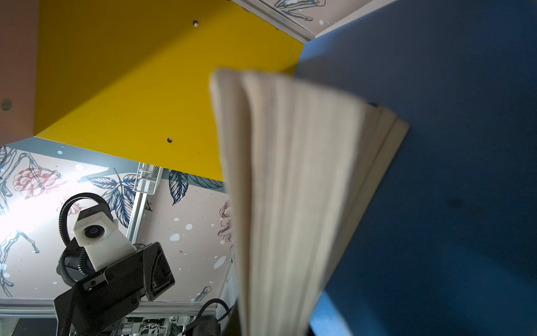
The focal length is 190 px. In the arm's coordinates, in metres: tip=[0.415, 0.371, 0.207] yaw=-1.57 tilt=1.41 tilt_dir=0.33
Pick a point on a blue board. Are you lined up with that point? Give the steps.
Blue board: at (437, 270)
Where the gripper would land if lowered vertically: (339, 283)
Offset right in the image ≈ 0.052 m
Offset up in the image ≈ -0.006 m (measured parallel to the ground, though from here the point appears above the landing spot)
Image right, in the arm's axes = (cos(yaw), sin(yaw)) = (cos(-1.57), sin(-1.57)) = (0.001, -1.000)
Image up, in the arm's axes = (-sin(yaw), cos(yaw)) = (1.000, 0.001)
Move = offset right × image right + offset up × image up = 0.052 × (0.001, -1.000) + (-0.006) × (1.000, 0.001) = (-0.006, -0.052) m
Target = tip + move = (0.415, 0.371) + (-0.006, -0.052) = (0.409, 0.319) m
Length of the move = √((-0.006)² + (-0.052)²) = 0.052 m
Lined up (within 0.02 m)? 0.052 ≥ 0.02, so no
